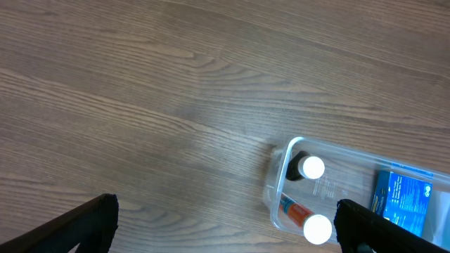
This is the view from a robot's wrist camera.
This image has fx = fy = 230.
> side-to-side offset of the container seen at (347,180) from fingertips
0.226 meters to the right.
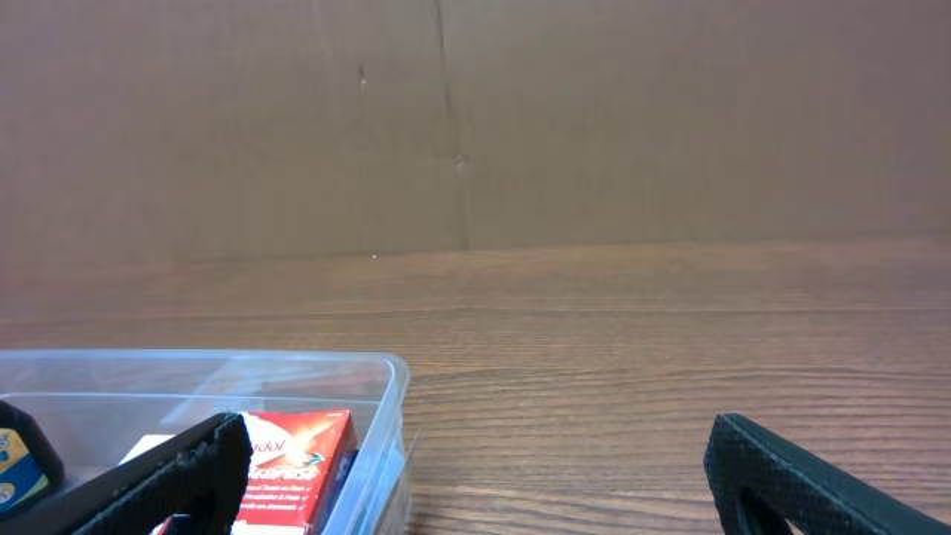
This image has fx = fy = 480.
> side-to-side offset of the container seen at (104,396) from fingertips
0.250 meters to the left.
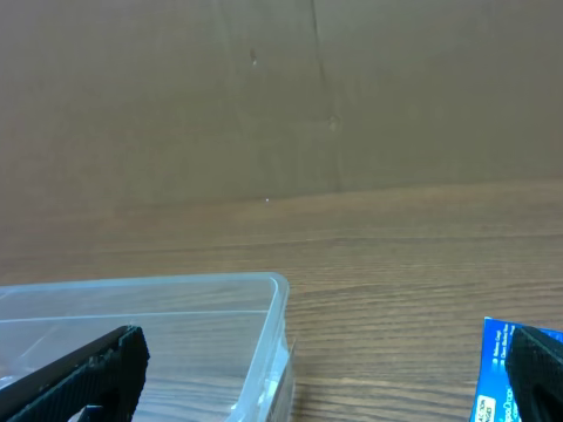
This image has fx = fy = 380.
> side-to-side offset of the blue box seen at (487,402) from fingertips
0.104 meters to the right.
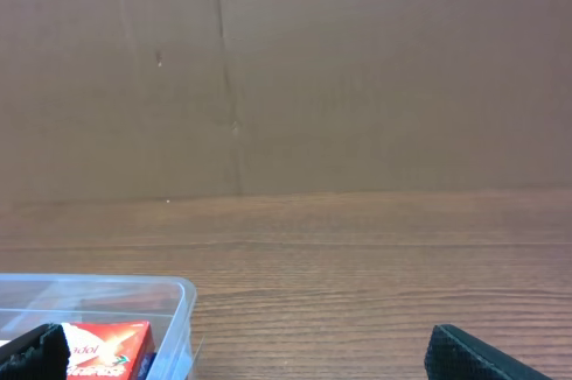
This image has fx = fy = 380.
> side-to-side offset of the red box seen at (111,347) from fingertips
0.092 meters to the left.
